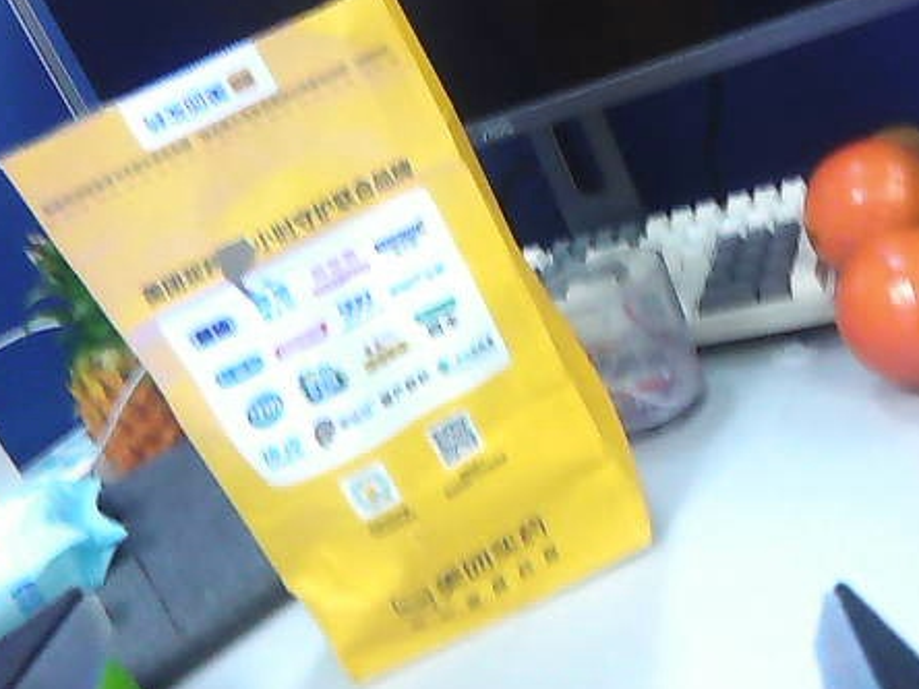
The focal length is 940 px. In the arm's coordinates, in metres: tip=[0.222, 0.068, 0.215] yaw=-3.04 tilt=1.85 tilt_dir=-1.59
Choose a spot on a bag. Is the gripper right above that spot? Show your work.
Bag: pixel (280, 222)
Going straight down, the gripper lands: below the image
Gap right in the image ~ -0.101 m
Gap up in the image ~ 0.270 m
Image right, in the arm's axes = (cos(yaw), sin(yaw)) = (cos(-3.04), sin(-3.04)) = (-0.995, -0.101)
Image up, in the arm's axes = (-sin(yaw), cos(yaw)) = (0.101, -0.995)
Move = gap right * image right + gap up * image up = -0.101 * (-0.995, -0.101) + 0.270 * (0.101, -0.995) = (0.128, -0.258) m
Target = tip + move = (0.222, 0.068) + (0.128, -0.258) = (0.350, -0.190) m
Length of the move = sqrt(0.128**2 + (-0.258)**2) = 0.288 m
Lined up (within 0.02 m)? 0.288 >= 0.02, so no
